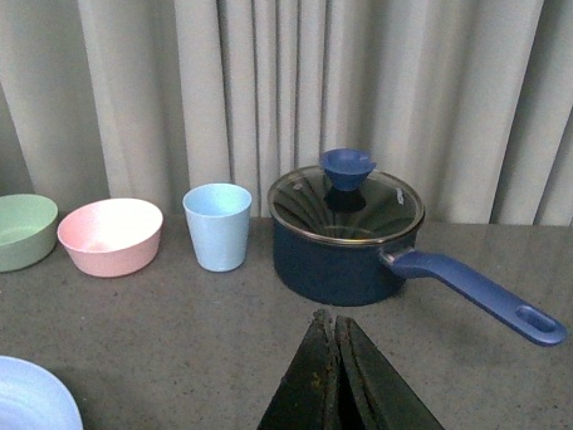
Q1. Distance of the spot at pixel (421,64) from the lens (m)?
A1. 0.584 metres

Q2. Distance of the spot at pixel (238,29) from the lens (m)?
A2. 0.548 metres

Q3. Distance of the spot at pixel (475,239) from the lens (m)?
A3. 0.659 metres

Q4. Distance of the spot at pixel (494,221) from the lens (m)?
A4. 0.709 metres

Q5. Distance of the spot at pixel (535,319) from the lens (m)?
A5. 0.371 metres

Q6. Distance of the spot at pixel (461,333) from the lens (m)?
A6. 0.503 metres

